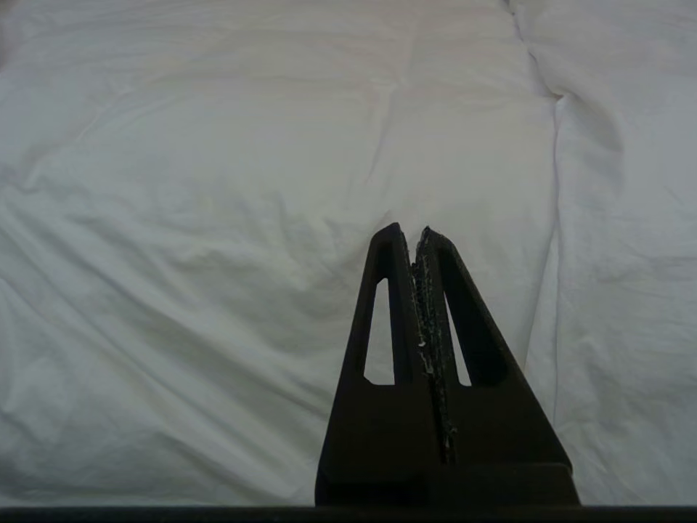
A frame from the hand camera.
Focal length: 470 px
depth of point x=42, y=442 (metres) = 0.40
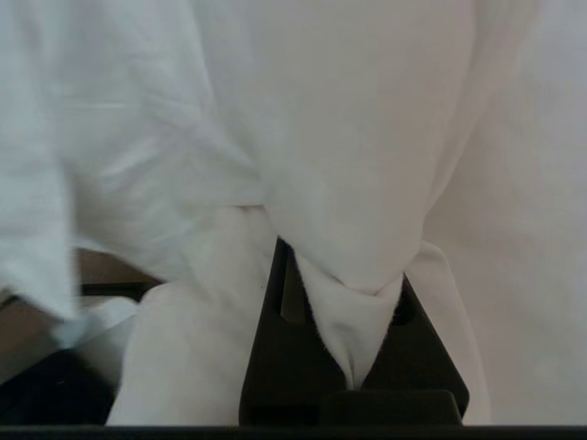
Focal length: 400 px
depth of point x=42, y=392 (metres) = 0.51
